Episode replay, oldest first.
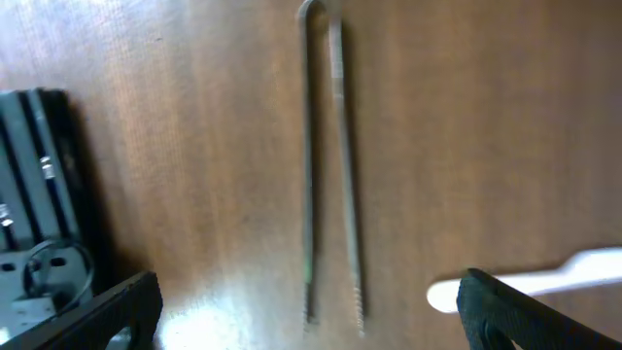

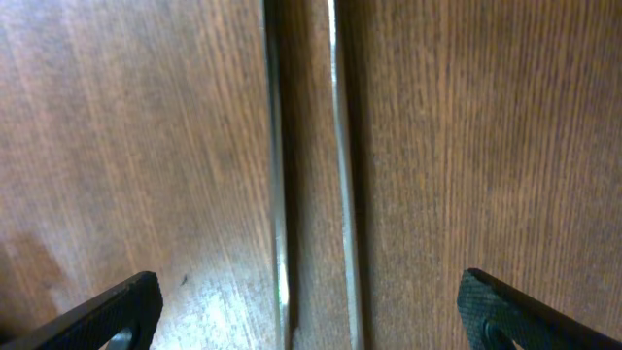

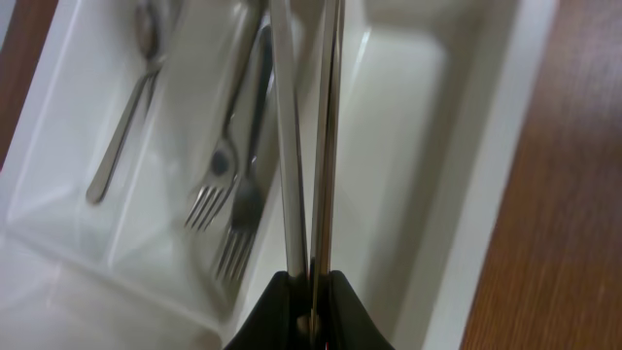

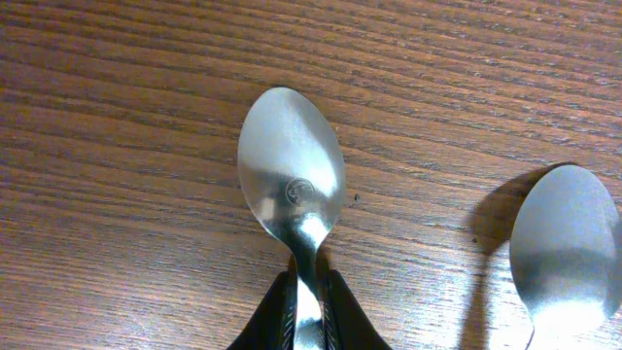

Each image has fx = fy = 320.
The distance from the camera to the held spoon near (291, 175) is 0.09 m.
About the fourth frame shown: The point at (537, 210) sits 0.09 m from the camera.
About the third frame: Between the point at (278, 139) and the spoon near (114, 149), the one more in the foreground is the point at (278, 139).
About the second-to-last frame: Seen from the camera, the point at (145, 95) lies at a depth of 0.27 m.
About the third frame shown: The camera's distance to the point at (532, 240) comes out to 0.19 m.
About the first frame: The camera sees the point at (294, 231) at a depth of 0.23 m.
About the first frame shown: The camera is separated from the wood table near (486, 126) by 0.21 m.
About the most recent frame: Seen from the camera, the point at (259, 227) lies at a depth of 0.10 m.
